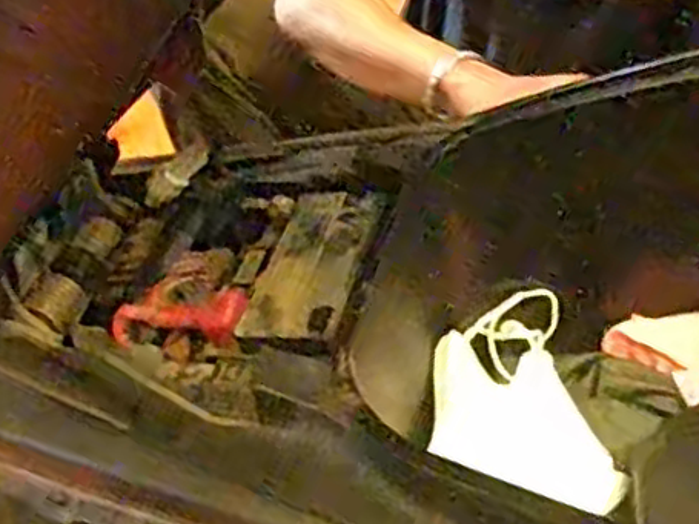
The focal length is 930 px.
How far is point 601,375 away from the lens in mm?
577

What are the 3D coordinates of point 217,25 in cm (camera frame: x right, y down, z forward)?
(-14.4, -25.7, 99.7)

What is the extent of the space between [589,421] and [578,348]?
0.154 ft

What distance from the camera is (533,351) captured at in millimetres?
569

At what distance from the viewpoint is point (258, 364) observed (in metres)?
0.41

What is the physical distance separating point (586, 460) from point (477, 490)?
0.21m

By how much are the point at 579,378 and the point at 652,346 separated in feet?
0.16

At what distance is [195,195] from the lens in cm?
51.9

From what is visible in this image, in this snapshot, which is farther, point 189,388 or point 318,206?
point 318,206

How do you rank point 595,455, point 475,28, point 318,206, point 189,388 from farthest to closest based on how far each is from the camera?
point 475,28
point 595,455
point 318,206
point 189,388

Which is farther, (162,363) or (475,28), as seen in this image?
(475,28)

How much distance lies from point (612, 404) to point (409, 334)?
0.14m

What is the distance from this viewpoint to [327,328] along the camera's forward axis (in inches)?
16.63

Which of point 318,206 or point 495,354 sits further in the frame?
point 495,354

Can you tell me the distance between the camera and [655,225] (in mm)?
585

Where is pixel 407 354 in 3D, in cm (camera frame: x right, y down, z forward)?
(3.3, 5.2, 52.9)

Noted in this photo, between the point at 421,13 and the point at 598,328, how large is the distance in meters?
0.55

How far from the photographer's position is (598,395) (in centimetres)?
57.2

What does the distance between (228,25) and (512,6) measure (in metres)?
0.30

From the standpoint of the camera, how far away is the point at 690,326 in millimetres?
581

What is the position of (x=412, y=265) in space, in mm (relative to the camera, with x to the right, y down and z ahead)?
(36, 2, 534)

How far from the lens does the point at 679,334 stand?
57.9cm

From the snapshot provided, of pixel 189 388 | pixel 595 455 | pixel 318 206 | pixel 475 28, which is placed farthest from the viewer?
pixel 475 28
